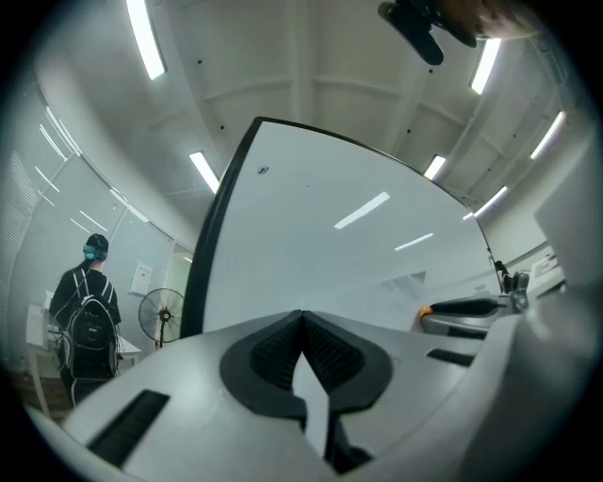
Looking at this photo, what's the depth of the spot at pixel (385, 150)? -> The camera is 211.1 cm from the spot at pixel (385, 150).
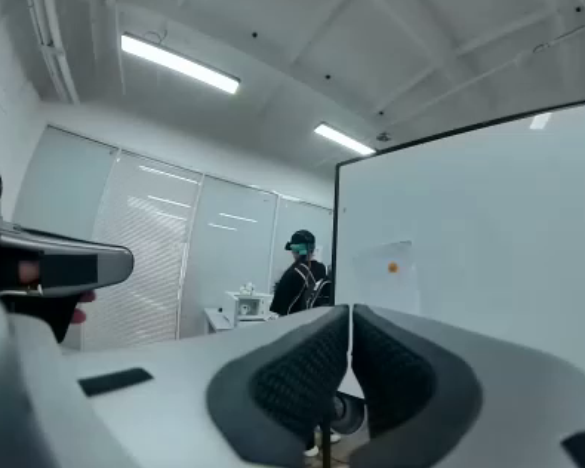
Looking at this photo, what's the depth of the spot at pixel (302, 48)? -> The camera is 217.8 cm from the spot at pixel (302, 48).
